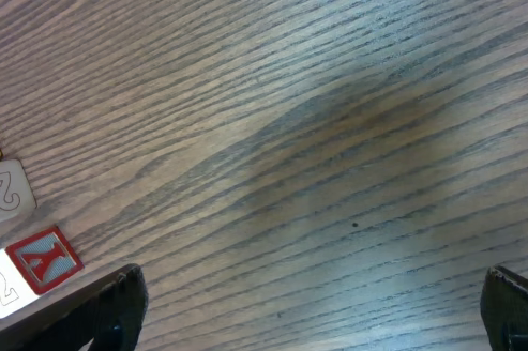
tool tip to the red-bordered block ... 166 mm
